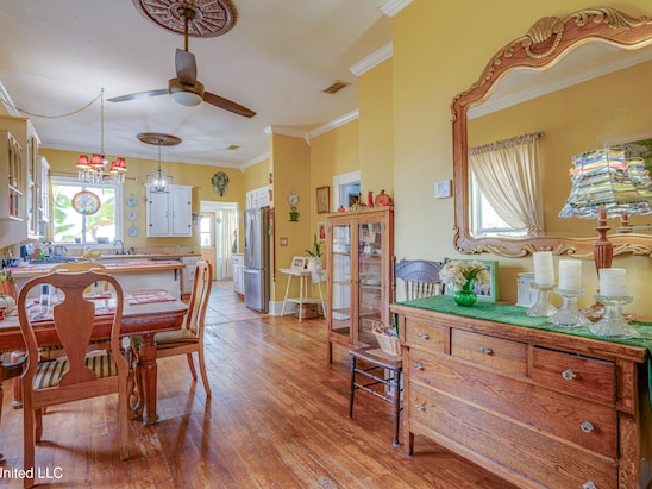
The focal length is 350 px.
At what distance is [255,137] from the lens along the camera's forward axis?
6.32m

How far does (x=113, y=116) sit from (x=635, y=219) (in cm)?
605

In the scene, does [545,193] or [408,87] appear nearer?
[545,193]

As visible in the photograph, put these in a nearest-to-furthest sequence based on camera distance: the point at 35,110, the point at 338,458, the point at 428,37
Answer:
the point at 338,458
the point at 428,37
the point at 35,110

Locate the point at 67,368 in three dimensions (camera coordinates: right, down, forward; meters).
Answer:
(-1.50, 0.72, 2.13)

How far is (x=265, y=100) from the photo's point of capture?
4.68 m

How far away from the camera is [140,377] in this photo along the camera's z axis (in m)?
2.52

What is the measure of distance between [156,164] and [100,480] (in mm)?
6996

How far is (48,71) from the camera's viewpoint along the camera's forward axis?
3902 mm

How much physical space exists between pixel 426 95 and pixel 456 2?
61cm

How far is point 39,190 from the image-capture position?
16.8ft

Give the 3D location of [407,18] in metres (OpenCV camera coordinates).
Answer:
(0.65, -1.79, 2.76)

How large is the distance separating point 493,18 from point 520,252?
4.79 feet

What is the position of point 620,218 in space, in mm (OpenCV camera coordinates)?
(1385, -123, 1610)

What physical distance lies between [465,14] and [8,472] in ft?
12.6

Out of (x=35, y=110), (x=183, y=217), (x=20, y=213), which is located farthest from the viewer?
(x=183, y=217)

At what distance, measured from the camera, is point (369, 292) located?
337 cm

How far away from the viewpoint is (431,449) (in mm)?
2068

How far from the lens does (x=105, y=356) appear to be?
90.8 inches

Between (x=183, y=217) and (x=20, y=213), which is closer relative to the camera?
(x=20, y=213)

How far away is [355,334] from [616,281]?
2417 mm

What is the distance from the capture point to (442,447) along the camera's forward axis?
2081mm

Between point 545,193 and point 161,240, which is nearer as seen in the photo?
point 545,193
